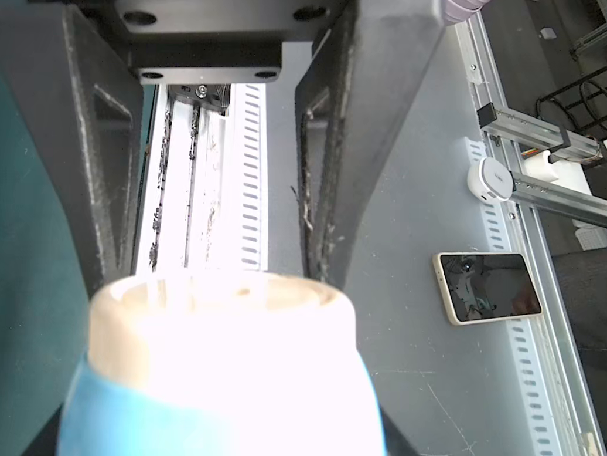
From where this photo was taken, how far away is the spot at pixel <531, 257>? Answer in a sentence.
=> The depth of the spot at pixel <531, 257> is 25.2 inches.
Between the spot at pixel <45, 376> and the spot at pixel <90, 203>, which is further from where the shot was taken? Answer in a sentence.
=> Out of the spot at pixel <90, 203> and the spot at pixel <45, 376>, the one further from the camera is the spot at pixel <45, 376>.
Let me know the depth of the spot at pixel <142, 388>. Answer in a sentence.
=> From where the picture was taken, the spot at pixel <142, 388> is about 2.1 inches away.
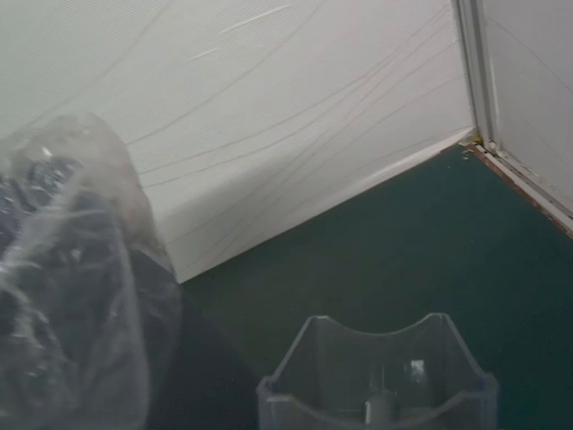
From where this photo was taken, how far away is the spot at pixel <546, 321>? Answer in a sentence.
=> The depth of the spot at pixel <546, 321> is 12.2 inches.
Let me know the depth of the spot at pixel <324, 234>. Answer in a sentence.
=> From where the picture was taken, the spot at pixel <324, 234> is about 22.7 inches away.
